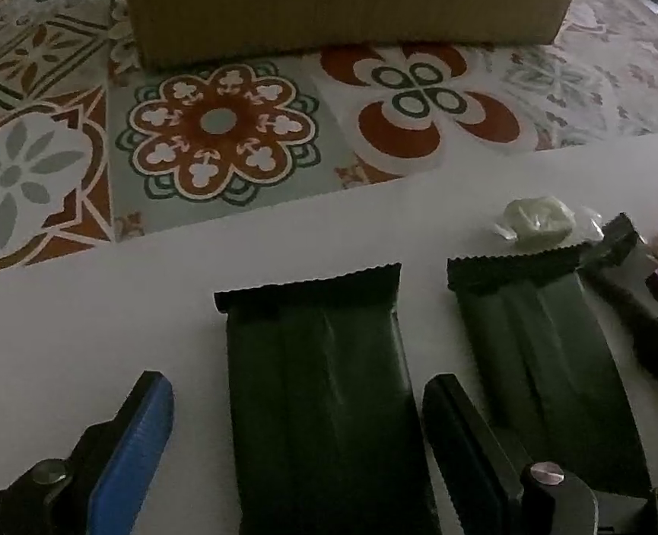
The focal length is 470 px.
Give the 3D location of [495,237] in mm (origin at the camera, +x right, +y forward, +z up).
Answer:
(59, 157, 11)

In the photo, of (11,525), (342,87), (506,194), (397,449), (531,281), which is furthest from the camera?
(342,87)

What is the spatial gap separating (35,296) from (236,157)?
0.287 feet

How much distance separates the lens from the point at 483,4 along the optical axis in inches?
7.84

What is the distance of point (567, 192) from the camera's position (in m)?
0.174

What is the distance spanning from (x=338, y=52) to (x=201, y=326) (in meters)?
0.149

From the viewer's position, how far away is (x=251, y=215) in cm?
15.4

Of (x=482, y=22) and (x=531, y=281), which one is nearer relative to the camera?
(x=531, y=281)

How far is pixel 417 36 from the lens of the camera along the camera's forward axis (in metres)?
0.212

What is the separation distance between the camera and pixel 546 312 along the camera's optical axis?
133 mm

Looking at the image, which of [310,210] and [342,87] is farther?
[342,87]

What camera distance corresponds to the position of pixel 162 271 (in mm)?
140

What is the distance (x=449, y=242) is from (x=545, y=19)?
16.3 centimetres

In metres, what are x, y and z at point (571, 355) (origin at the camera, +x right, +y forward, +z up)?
(0.074, 0.126, -0.027)

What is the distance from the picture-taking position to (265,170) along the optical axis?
0.541 ft

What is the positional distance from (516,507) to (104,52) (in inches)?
9.89

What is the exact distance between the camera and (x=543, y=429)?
0.114 m

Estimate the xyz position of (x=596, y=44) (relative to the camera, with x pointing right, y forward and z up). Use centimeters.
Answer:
(18.6, 25.5, 15.0)

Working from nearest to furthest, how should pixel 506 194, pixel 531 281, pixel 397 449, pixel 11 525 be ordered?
pixel 11 525, pixel 397 449, pixel 531 281, pixel 506 194

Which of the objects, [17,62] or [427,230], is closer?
[427,230]

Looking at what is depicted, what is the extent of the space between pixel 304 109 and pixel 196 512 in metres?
0.153

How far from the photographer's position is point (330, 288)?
0.128m

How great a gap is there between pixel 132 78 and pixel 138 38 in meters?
0.026
